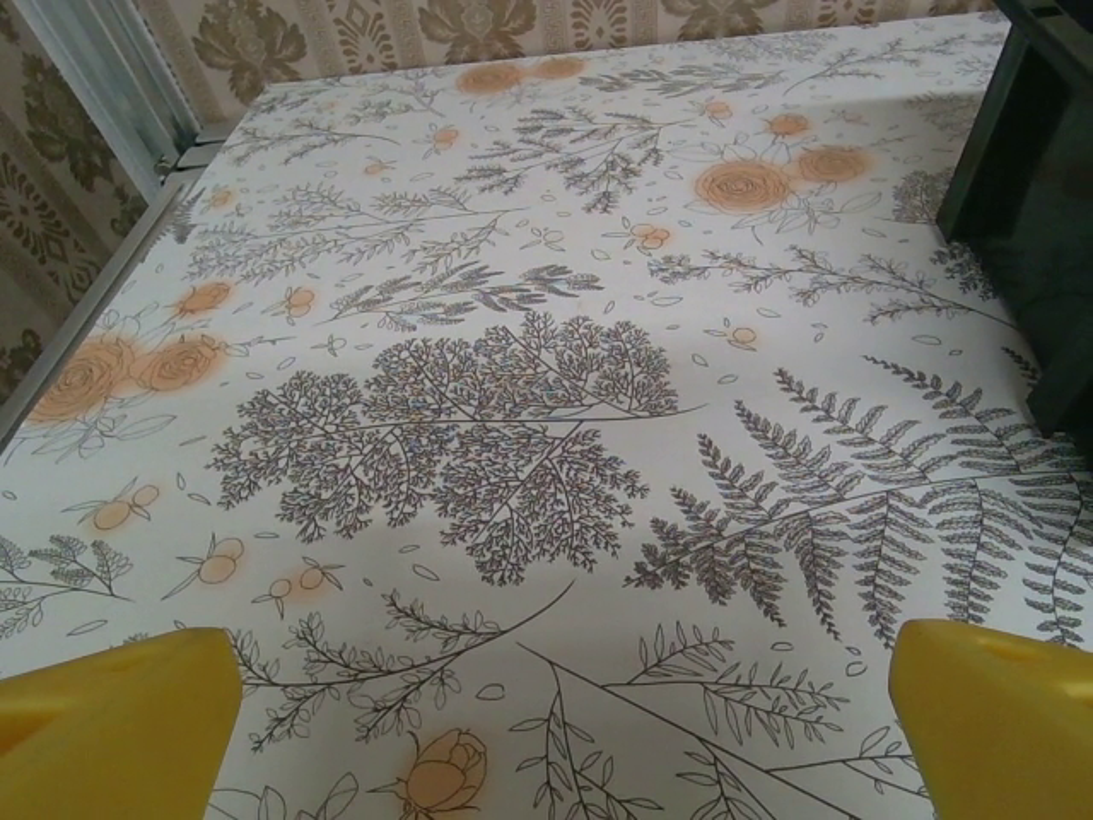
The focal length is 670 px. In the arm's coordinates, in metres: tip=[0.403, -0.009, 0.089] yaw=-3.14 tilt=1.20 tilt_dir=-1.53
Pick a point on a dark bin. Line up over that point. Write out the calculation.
Dark bin: pixel (1018, 200)
Where the gripper would land: (600, 786)
Gap right in the picture ≈ 0.145 m
Gap up in the picture ≈ 0.153 m
Picture right, in the arm's axes = (cos(yaw), sin(yaw)) = (cos(-3.14), sin(-3.14)) = (-1.000, -0.002)
Picture up, in the arm's axes = (-sin(yaw), cos(yaw)) = (0.002, -1.000)
Move = gap right * picture right + gap up * picture up = 0.145 * (-1.000, -0.002) + 0.153 * (0.002, -1.000) = (-0.145, -0.153) m
New position = tip + move = (0.403, -0.009) + (-0.145, -0.153) = (0.258, -0.162) m
Distance to move = sqrt((-0.145)^2 + (-0.153)^2) = 0.211 m
Lined up to begin with (within 0.02 m)? 0.211 >= 0.02, so no
